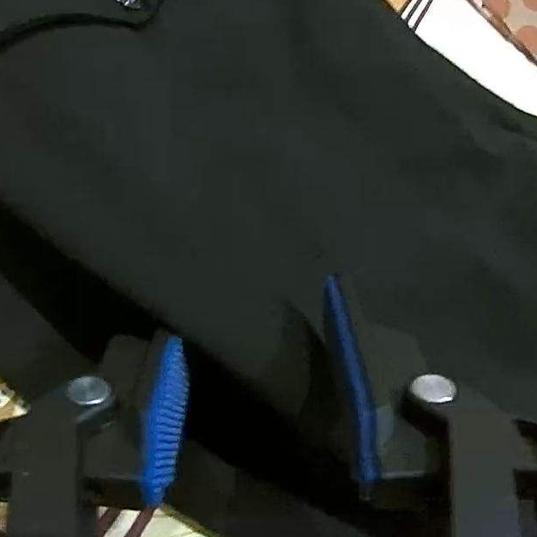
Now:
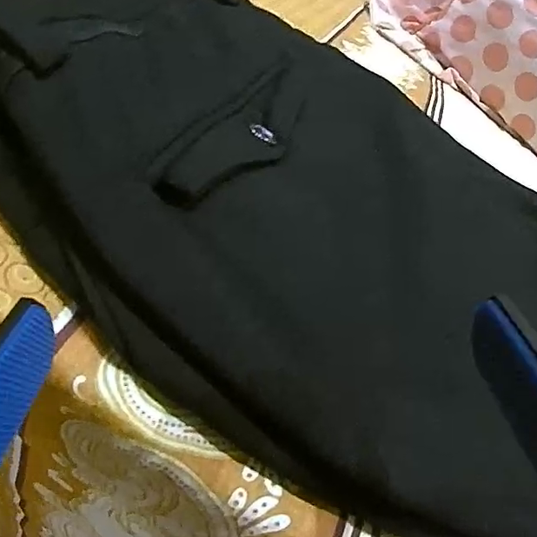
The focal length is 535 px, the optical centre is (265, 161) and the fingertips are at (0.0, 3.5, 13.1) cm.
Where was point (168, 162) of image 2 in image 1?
out of view
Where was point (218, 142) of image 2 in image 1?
out of view
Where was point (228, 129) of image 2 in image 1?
out of view
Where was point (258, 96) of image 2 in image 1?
out of view
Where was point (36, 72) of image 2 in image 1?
out of view
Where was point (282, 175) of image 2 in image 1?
[143, 42]
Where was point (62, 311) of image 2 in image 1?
out of view
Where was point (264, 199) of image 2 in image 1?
[108, 61]
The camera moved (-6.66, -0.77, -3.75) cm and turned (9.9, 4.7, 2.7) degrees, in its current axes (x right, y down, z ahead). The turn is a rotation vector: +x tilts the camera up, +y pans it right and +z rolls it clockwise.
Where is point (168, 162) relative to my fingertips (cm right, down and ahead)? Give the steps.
Same point in image 1: out of view, so can't triangulate
Depth by eye ≈ 16.5 cm
Right of the camera = (x − centre x) × depth / focal length = (168 − 265) × 16.5 / 535 = -3.0 cm
Down from the camera = (y − centre y) × depth / focal length = (162 − 161) × 16.5 / 535 = 0.0 cm
Offset = (right, down, depth) − fingertips = (-3.0, 0.0, 16.5) − (0.0, 3.5, 13.1) = (-3.0, -3.5, 3.4) cm
Between the fingers? no
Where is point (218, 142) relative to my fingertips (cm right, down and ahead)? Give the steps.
Same point in image 1: out of view, so can't triangulate
Depth by eye ≈ 18.2 cm
Right of the camera = (x − centre x) × depth / focal length = (218 − 265) × 18.2 / 535 = -1.6 cm
Down from the camera = (y − centre y) × depth / focal length = (142 − 161) × 18.2 / 535 = -0.6 cm
Offset = (right, down, depth) − fingertips = (-1.6, -0.6, 18.2) − (0.0, 3.5, 13.1) = (-1.6, -4.1, 5.1) cm
Between the fingers? no
